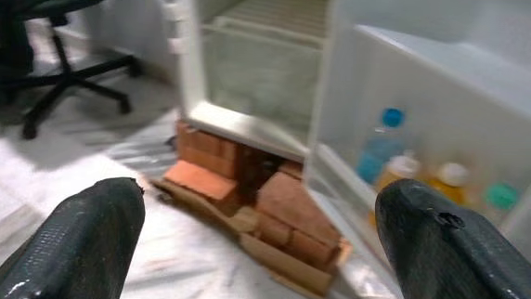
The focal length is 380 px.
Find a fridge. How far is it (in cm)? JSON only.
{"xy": [333, 26], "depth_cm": 55.3}
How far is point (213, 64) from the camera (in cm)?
100.7
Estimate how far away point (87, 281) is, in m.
0.067
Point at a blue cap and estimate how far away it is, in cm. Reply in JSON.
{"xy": [394, 116], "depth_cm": 55.9}
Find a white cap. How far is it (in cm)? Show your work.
Position in the image: (453, 174)
Edge pixels: (448, 185), (459, 164)
Span in the image = √((459 - 448)² + (185 - 164)²) = 24 px
Real span ≈ 3.0 cm
Depth = focal length × real span / span in the image = 380 × 3.0 / 24 = 47.5 cm
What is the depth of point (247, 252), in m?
1.025
